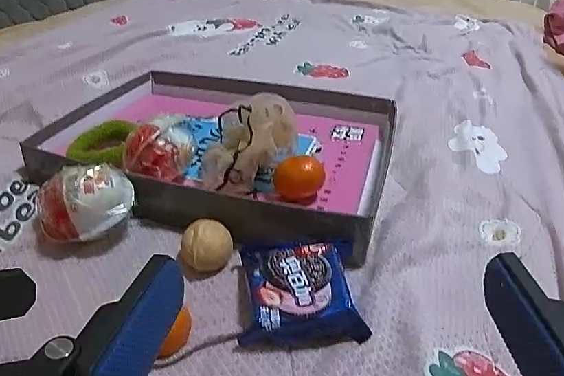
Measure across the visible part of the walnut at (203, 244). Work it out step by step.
Physical size ~ 3.4 cm
Edge pixels: (193, 222), (217, 272)
Size in pixels = sqrt((217 - 193)**2 + (272 - 222)**2) = 55 px
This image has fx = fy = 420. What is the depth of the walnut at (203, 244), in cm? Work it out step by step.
Distance from the camera = focal length * physical size / size in pixels = 420 * 3.4 / 55 = 26.0 cm
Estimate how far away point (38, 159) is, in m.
0.288
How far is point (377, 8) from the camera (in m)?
0.973
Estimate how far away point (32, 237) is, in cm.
24.3
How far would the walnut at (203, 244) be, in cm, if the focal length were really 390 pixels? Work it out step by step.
Distance from the camera = focal length * physical size / size in pixels = 390 * 3.4 / 55 = 24.1 cm
